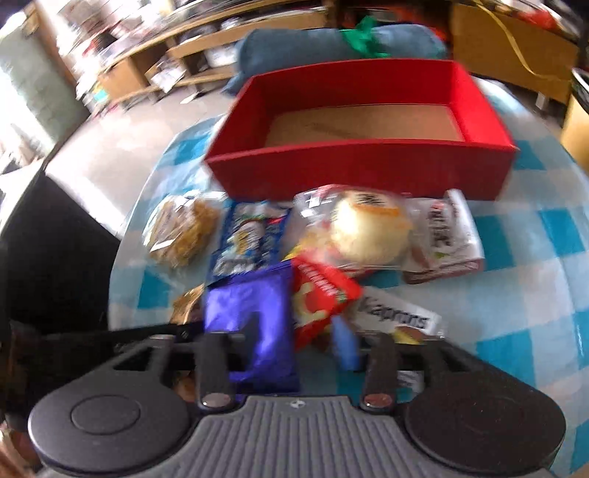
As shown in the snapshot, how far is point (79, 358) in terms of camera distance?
8.5 centimetres

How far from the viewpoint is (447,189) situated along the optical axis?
0.717ft

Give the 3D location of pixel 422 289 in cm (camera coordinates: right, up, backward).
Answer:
(10.0, -2.7, -20.1)

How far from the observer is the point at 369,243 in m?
0.19

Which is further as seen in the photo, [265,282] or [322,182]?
[322,182]

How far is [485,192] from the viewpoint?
0.686ft

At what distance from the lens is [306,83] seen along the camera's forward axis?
1.036 feet

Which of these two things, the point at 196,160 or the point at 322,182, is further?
the point at 196,160

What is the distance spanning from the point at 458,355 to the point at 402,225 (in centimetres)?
12.8

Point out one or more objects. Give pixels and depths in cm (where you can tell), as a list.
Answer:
- wrapped white bun (364,228): 18.5 cm
- purple packet (250,313)
- red packet (320,298): 18.7 cm
- blue cushion (331,48): 33.9 cm
- open red box (361,169): 22.1 cm
- white wrapper (398,320): 18.2 cm

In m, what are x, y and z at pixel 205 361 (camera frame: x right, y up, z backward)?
(-0.027, -0.031, -0.074)

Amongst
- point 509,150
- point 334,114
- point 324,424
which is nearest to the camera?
point 324,424

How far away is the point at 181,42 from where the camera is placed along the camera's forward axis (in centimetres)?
81.7

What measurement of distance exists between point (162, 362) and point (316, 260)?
14.6 centimetres

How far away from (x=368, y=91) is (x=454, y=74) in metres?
0.12

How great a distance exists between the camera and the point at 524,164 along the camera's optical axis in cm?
22.3

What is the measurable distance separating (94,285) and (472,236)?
0.56 meters

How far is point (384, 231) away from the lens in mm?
184
